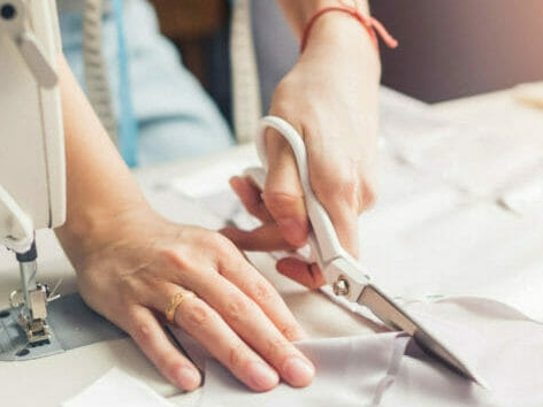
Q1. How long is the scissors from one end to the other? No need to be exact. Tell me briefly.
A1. About 21 centimeters.

